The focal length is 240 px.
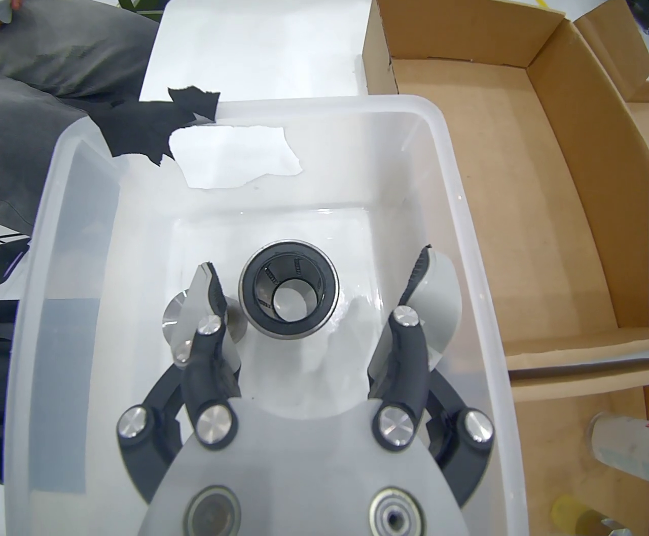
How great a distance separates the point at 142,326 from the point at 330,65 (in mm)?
317

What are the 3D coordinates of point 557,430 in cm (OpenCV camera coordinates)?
(18.7, 13.0, 16.5)

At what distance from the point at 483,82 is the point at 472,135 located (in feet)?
0.269

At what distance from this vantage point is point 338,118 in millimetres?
126

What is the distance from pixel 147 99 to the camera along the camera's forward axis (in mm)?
246

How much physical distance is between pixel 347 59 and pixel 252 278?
0.934 ft

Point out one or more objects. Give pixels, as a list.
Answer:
- clear tub (330,102)
- metal sleeve (269,276)
- small metal disc (174,312)

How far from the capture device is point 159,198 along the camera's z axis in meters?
0.184

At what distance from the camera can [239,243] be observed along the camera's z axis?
0.671ft

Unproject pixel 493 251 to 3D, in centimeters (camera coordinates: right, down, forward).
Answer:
(15.5, -0.8, 20.2)

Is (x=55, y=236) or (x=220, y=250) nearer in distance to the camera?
(x=55, y=236)

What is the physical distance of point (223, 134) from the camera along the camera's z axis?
0.131 metres

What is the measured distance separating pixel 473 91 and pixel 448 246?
0.254 meters

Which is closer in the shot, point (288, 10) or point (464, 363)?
point (464, 363)

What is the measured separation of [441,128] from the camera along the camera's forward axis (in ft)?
0.387

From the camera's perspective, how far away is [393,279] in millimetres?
183

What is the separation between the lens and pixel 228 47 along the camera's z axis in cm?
26.8

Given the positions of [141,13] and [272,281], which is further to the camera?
[141,13]
